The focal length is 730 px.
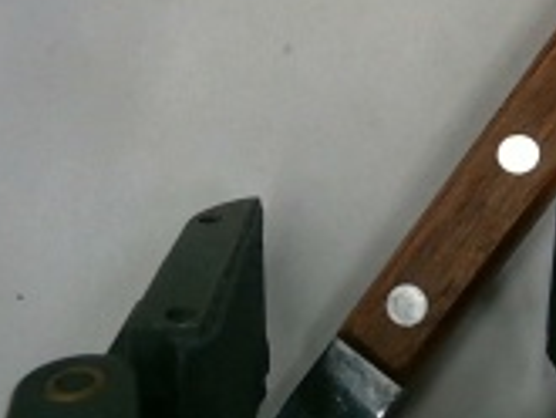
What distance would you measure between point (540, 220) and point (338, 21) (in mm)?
46

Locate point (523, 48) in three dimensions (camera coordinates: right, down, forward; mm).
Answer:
(40, -26, 116)

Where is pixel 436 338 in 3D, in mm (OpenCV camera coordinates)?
(23, 18, 103)

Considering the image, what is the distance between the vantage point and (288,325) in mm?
115

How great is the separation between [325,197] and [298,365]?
0.027 meters

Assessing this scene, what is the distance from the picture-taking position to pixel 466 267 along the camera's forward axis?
4.02 inches

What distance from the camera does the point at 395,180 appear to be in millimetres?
116

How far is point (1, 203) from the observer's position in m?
0.120

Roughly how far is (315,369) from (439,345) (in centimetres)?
1.8

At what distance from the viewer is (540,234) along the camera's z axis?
11.3cm

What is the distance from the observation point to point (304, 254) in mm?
116

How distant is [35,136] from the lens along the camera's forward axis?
0.397 ft

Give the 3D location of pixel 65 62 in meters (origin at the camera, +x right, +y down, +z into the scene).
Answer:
(-0.034, -0.024, 0.122)

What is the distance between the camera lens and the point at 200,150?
0.119 m

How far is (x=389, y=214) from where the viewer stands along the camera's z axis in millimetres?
115

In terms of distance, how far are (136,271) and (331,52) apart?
0.047 metres
